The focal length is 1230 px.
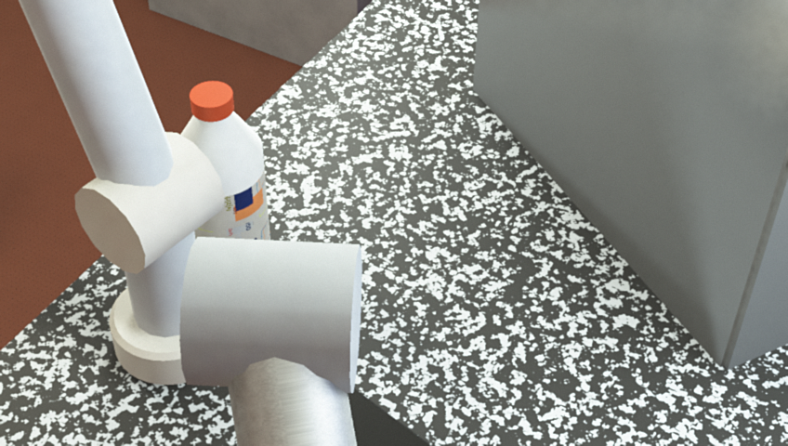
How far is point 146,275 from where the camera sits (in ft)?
2.730

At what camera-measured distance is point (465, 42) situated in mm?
1195

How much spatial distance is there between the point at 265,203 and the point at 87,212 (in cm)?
16.0

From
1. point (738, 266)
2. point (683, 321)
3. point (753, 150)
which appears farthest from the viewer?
point (683, 321)

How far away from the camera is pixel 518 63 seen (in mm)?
1044

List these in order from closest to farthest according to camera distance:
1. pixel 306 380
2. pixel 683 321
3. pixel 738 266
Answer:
pixel 306 380 → pixel 738 266 → pixel 683 321

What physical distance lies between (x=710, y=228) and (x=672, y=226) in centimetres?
4.7

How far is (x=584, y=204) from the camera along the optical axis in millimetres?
1015

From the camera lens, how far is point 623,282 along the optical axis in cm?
96.6

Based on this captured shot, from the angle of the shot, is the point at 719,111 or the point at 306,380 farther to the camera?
the point at 719,111

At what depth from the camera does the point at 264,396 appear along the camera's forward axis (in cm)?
44.0

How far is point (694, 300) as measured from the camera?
0.909m

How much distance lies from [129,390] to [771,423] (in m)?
0.459

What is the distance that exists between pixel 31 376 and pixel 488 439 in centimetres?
33.4

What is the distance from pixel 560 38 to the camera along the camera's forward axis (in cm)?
96.6

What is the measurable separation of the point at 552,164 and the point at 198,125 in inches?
12.85

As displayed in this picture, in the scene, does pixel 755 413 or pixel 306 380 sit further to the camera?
pixel 755 413

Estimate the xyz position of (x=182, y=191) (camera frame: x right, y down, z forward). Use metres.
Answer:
(-0.137, -0.020, 0.797)

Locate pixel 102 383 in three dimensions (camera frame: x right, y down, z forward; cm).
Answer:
(-21.1, 11.6, 88.9)

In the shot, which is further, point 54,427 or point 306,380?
point 54,427

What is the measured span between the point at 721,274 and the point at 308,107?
42.5cm

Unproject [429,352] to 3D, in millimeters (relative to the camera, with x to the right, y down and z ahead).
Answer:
(27, 96, 913)

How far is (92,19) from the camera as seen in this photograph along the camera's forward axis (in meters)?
0.731
